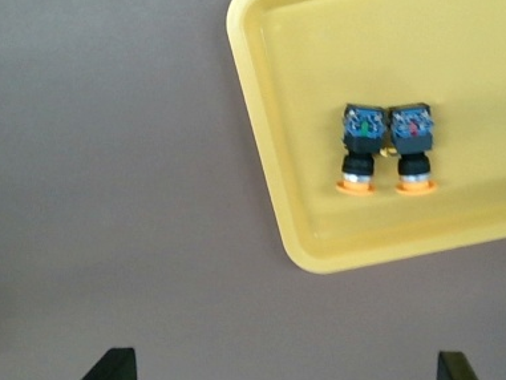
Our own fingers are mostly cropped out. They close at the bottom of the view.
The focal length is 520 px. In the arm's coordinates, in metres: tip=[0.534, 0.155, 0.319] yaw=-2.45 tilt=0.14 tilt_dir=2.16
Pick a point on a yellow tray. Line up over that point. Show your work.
Yellow tray: pixel (502, 25)
Spot straight below the gripper: (317, 152)
Error right in the image ≈ 0.164 m
Error up in the image ≈ 0.112 m
Image right, in the arm's axes = (cos(yaw), sin(yaw)) = (cos(-2.45), sin(-2.45)) = (-0.770, -0.638)
Image up, in the arm's axes = (-sin(yaw), cos(yaw)) = (0.638, -0.770)
Move = error right × image right + error up × image up = 0.164 × (-0.770, -0.638) + 0.112 × (0.638, -0.770) = (-0.055, -0.191) m
Goal = tip + move = (0.534, 0.155) + (-0.055, -0.191) = (0.479, -0.036) m
Length of the move = √((-0.055)² + (-0.191)²) = 0.199 m
Lined up to begin with (within 0.02 m)? 0.199 ≥ 0.02, so no
